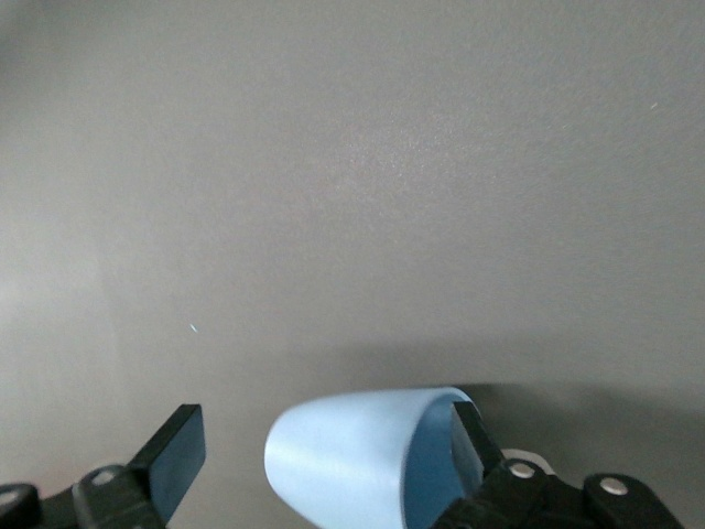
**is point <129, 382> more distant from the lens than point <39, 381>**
Nope

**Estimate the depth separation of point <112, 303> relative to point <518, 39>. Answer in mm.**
Approx. 239 mm

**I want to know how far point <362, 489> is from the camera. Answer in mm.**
Approx. 175 mm

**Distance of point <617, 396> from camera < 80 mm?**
Nope

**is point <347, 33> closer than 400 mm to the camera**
Yep

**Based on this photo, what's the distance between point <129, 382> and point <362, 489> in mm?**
Approx. 349 mm

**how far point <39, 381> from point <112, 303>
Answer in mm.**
Approx. 256 mm

